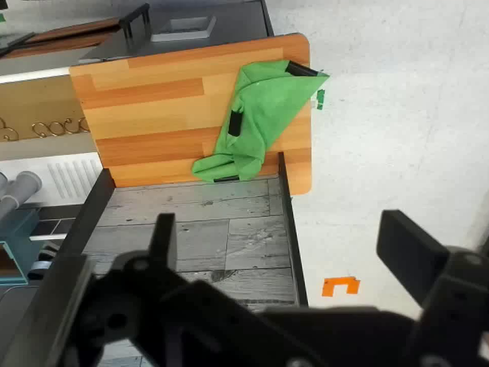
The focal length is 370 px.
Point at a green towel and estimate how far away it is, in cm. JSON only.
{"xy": [271, 95], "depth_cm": 60.6}
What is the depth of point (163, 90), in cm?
63.3
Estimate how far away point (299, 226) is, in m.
1.44
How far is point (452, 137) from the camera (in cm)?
117.3
